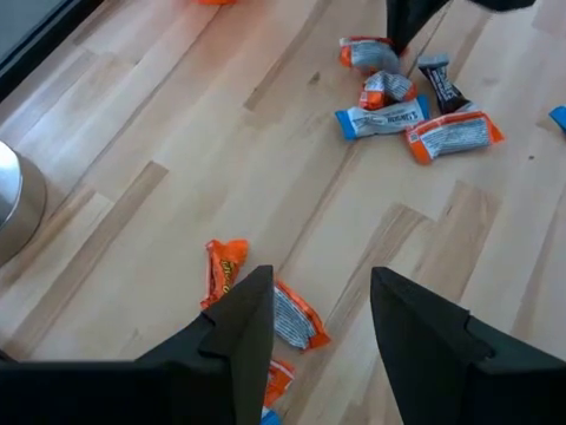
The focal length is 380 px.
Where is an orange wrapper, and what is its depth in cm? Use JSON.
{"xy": [281, 371], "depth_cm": 28.9}
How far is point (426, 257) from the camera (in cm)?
32.6
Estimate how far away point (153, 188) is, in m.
0.36
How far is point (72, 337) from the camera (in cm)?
31.3
